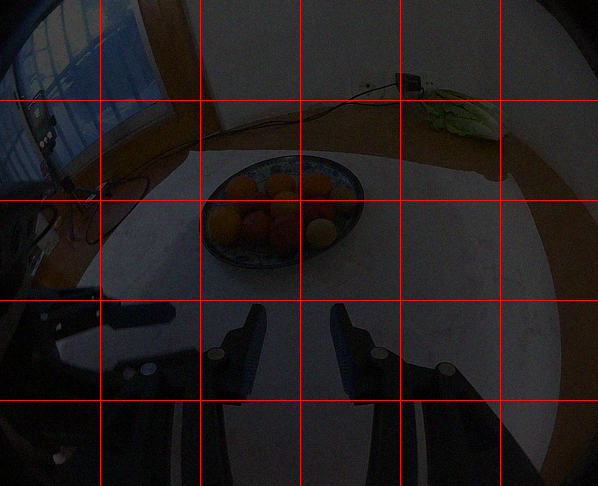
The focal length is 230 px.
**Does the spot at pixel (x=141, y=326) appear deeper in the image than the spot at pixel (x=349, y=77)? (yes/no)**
No

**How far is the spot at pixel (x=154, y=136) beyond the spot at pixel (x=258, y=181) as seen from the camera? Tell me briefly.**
The spot at pixel (x=154, y=136) is 165 millimetres farther back.

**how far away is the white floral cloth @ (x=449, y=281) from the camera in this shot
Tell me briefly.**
Depth: 163 millimetres.

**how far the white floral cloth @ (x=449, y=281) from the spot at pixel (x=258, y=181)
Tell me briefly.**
Looks like 243 millimetres.

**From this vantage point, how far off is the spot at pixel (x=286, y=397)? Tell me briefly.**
Estimated at 134 millimetres.

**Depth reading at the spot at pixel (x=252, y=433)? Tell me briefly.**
119 millimetres, roughly.

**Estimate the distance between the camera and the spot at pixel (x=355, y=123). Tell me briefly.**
400 millimetres from the camera.

